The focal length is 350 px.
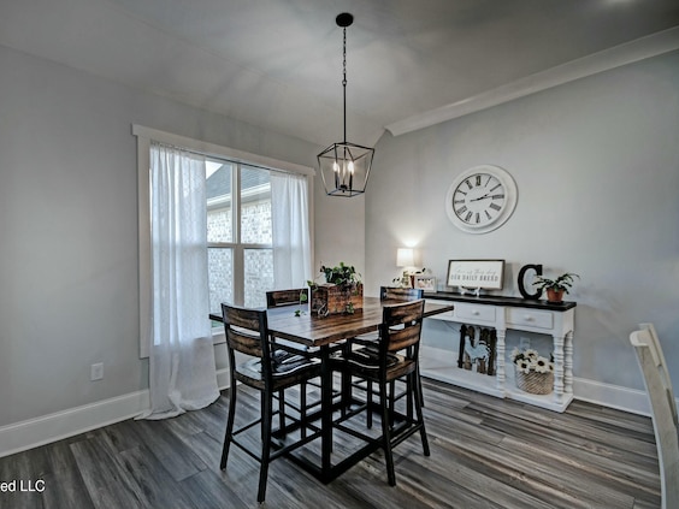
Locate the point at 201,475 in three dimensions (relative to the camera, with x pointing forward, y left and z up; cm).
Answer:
(206, 83, -133)

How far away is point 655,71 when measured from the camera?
115 inches

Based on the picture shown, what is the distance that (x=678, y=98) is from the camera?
284cm

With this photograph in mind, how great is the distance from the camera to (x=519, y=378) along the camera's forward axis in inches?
129

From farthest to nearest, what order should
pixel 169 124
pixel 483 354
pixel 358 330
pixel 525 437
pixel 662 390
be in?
pixel 483 354 > pixel 169 124 > pixel 525 437 > pixel 358 330 > pixel 662 390

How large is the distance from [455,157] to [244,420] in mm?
3438

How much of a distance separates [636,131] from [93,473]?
185 inches

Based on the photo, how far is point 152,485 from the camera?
1.96m

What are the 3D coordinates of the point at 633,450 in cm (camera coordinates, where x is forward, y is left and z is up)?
(240, -195, -131)

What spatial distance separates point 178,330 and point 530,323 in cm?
309

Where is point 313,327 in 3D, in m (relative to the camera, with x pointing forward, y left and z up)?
(1.98, 0.15, -0.42)

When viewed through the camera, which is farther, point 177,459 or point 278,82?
point 278,82

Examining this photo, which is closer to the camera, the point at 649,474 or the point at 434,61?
the point at 649,474

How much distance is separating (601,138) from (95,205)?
4263 millimetres

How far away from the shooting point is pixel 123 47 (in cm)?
255

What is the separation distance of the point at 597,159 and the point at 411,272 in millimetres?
2065

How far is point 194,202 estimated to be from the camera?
3.15 m

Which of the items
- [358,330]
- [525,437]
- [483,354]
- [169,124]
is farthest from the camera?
[483,354]

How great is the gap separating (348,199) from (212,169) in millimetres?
1906

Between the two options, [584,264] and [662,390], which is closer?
[662,390]

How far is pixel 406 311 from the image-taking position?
210 cm

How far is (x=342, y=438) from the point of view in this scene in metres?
2.50

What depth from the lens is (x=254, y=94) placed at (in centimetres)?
338
